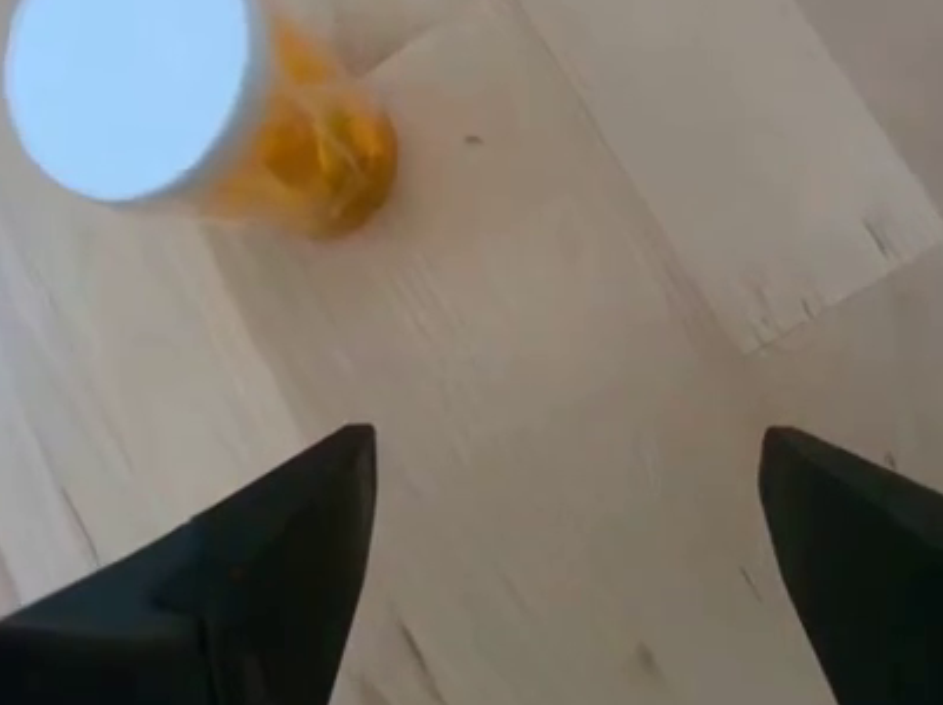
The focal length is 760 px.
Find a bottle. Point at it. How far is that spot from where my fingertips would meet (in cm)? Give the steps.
Where the fingertips would meet: at (583, 463), depth ≈ 10.9 cm
Bottle: at (189, 109), depth ≈ 11.8 cm
Forward = object depth - fingertip depth = 11.8 - 10.9 = 0.9 cm
Right of the fingertips ≈ -6.0 cm
Down from the fingertips ≈ -5.3 cm
Straight-line distance = √(forward² + right² + down²) = √(0.9² + (-6.0)² + (-5.3)²) = 8.1 cm
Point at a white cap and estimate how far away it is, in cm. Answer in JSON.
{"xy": [137, 62], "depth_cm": 12.1}
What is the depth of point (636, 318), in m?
0.163
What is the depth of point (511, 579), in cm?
16.7
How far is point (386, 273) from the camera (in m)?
0.178
